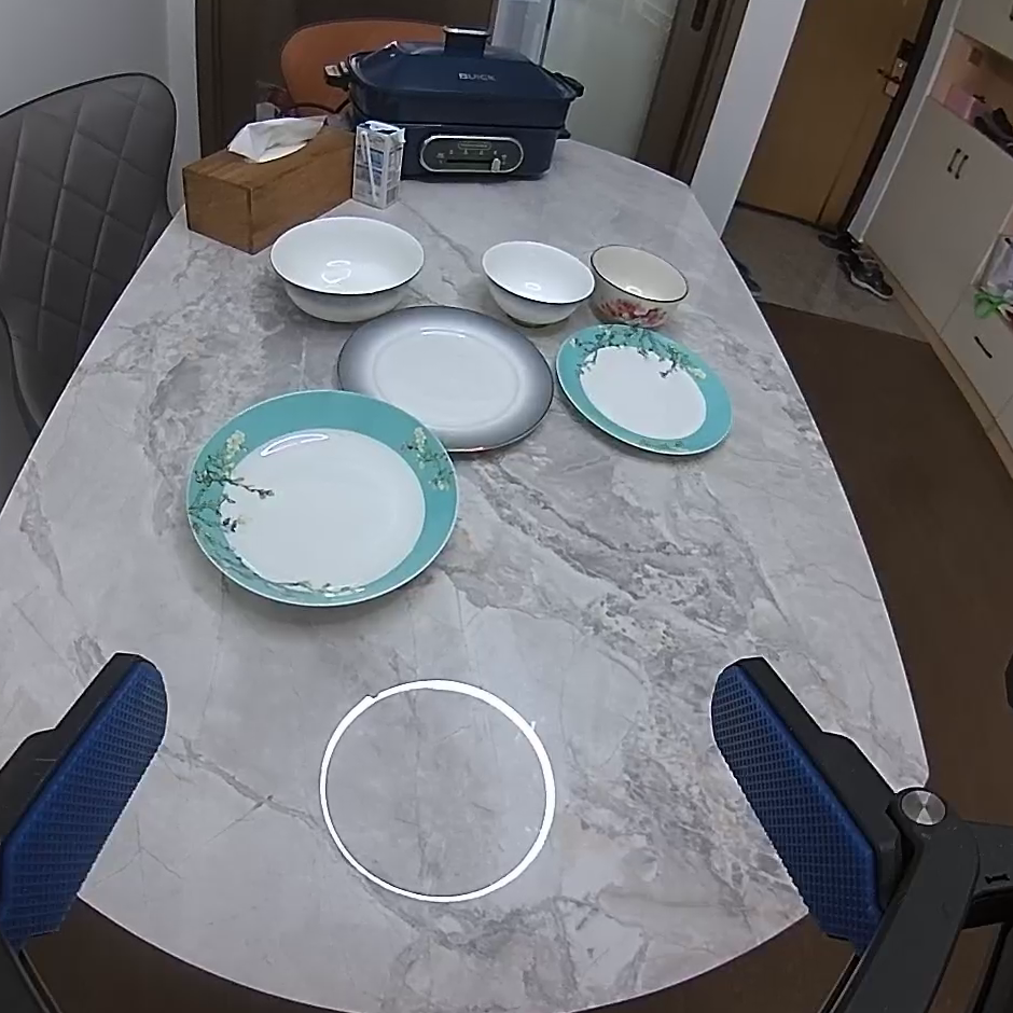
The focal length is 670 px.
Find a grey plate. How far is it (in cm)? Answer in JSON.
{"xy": [467, 374], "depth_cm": 63.4}
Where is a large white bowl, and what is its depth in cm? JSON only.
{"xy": [341, 267], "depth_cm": 71.5}
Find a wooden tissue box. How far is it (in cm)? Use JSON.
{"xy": [245, 204], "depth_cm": 68.7}
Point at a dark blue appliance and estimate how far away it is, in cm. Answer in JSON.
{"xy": [485, 111], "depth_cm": 82.2}
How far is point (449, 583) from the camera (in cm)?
48.3
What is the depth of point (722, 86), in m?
1.66
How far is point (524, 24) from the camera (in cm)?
170.7
